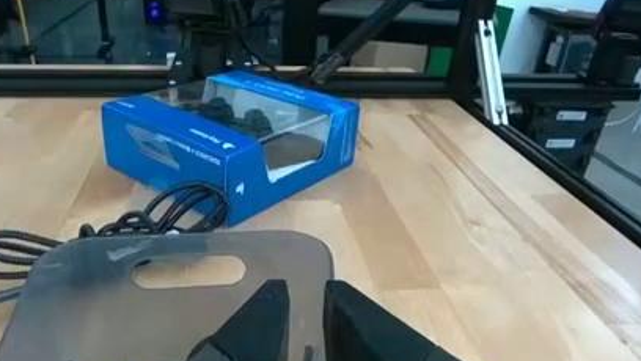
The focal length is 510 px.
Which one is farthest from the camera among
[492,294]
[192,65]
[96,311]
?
[192,65]

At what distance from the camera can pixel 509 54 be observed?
11.707 ft

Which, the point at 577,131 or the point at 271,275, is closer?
the point at 271,275

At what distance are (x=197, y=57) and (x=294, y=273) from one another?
505 mm

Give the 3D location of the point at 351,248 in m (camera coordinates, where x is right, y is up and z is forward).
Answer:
(0.023, -0.054, 0.404)

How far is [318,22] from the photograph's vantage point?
3.761 feet

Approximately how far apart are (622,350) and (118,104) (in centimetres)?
44.3

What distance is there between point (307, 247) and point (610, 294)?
0.822 feet

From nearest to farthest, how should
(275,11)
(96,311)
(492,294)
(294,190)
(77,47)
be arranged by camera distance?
(96,311), (492,294), (294,190), (275,11), (77,47)

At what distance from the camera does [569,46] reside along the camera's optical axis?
3.222 meters

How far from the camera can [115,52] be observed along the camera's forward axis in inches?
134.44

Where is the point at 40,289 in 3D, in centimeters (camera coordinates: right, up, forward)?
(-12.4, -4.8, 20.8)

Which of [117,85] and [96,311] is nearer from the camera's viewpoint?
[96,311]

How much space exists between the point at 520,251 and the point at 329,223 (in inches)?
6.04

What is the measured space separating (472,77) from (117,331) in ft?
2.135

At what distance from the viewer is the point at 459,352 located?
1.023 ft

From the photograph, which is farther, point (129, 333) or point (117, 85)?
point (117, 85)

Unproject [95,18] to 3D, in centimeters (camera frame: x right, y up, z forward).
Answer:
(-156.8, 113.0, 343.0)

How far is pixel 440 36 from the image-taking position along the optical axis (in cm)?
107.0

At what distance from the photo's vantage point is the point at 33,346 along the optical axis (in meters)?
0.193

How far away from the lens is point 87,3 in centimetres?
337.8

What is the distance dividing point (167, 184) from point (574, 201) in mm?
384

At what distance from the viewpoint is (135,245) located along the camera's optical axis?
0.250m
